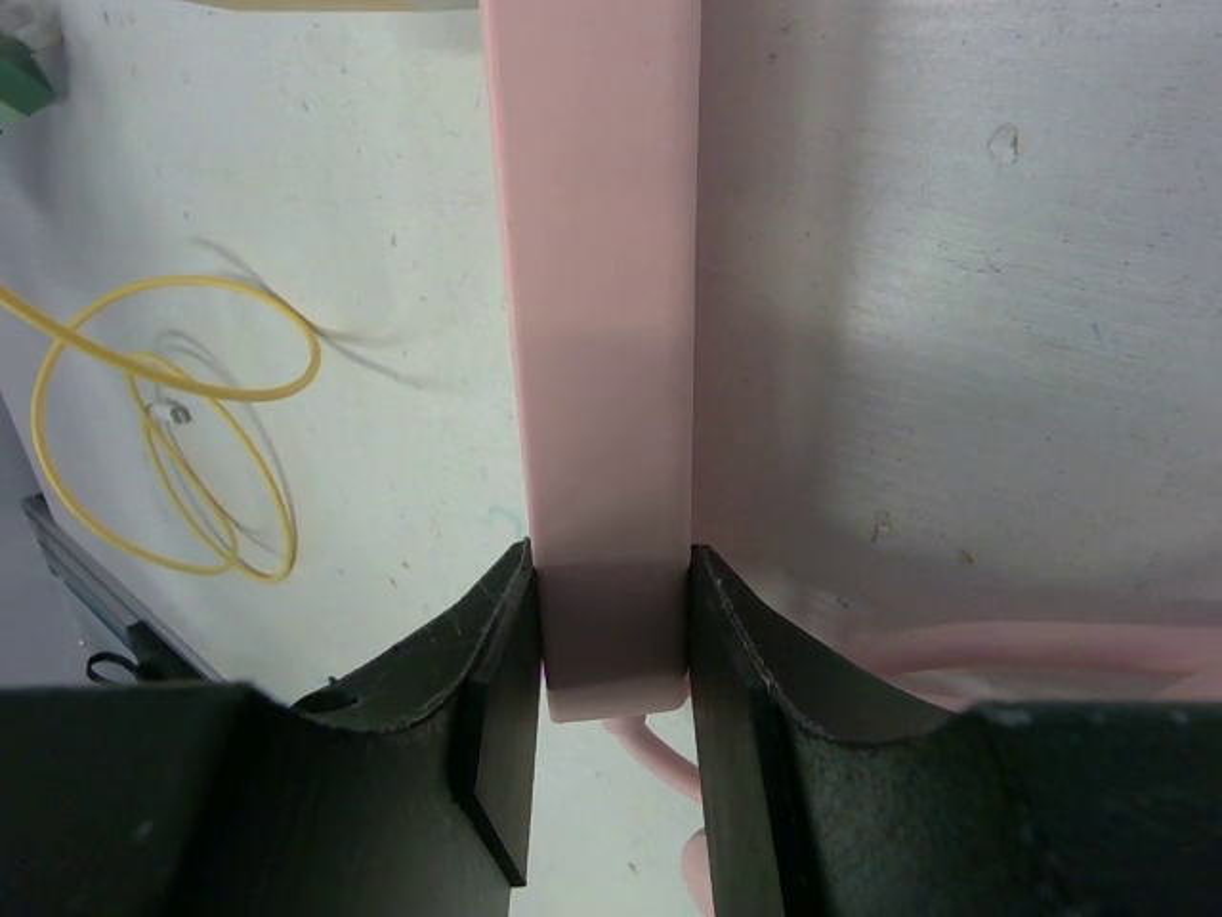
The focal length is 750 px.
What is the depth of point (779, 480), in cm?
14.2
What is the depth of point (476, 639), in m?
0.09
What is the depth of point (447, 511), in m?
0.22
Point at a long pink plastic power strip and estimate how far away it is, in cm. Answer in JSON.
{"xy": [592, 77], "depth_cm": 9.5}
